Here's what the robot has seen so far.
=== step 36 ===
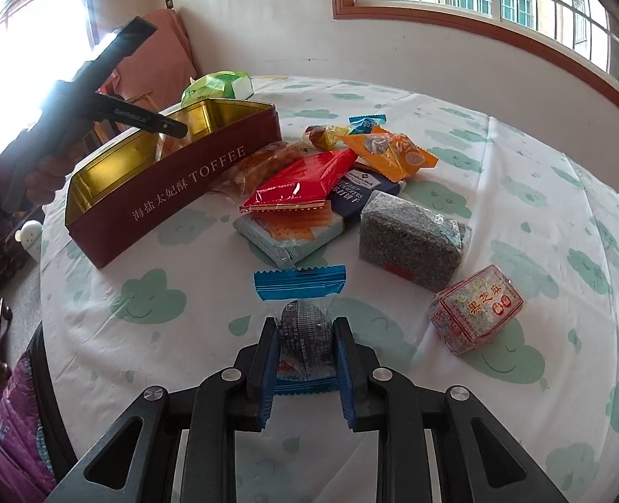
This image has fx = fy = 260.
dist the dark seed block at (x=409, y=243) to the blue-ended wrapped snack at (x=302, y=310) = 7 cm
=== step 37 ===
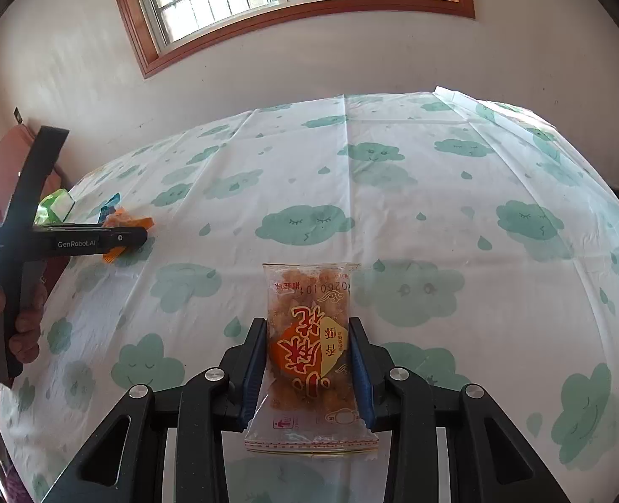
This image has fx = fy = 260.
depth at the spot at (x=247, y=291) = 16 cm
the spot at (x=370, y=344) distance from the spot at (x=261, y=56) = 117 cm
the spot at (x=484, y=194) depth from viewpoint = 18 cm
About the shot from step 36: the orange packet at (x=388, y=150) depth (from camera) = 20 cm
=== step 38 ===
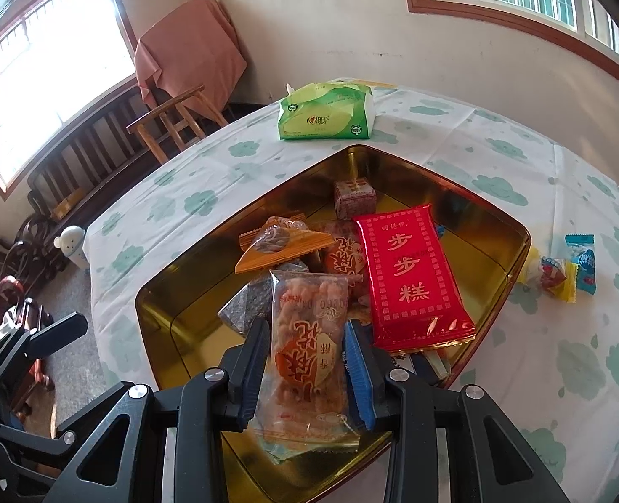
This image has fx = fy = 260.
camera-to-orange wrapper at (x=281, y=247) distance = 18 cm
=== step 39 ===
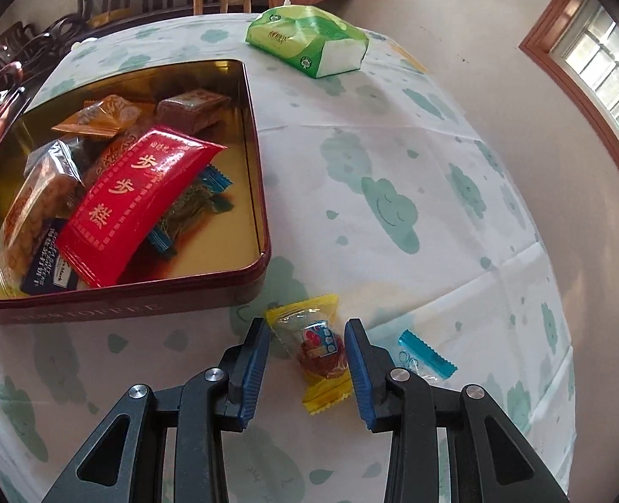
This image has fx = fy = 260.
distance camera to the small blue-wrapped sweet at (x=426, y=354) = 13 cm
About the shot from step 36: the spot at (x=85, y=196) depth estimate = 25 cm
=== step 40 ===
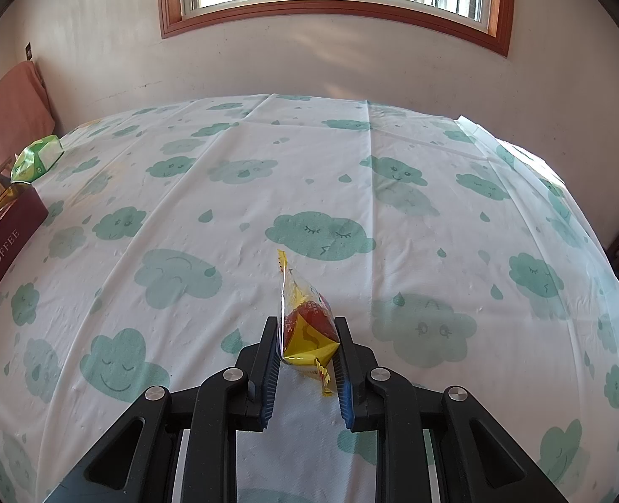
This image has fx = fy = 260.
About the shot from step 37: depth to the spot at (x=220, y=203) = 24 cm
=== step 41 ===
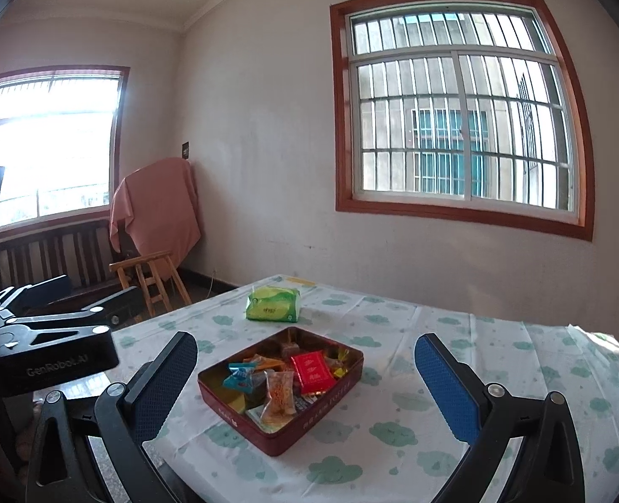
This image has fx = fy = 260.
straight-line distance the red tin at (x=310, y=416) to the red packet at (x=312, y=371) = 10 cm
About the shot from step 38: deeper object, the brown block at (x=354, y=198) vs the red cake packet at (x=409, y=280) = the brown block
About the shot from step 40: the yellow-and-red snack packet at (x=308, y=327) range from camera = 10 cm
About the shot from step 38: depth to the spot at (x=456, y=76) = 80 cm
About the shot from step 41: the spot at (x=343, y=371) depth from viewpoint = 42 cm
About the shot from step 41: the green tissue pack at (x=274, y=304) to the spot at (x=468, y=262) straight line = 106 cm
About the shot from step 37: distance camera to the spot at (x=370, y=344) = 10 cm
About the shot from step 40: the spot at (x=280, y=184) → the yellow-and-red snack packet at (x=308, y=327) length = 15 cm
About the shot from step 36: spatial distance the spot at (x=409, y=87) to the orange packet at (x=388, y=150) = 109 cm
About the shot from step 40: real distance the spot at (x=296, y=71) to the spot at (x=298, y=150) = 92 cm
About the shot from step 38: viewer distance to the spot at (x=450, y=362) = 13 cm
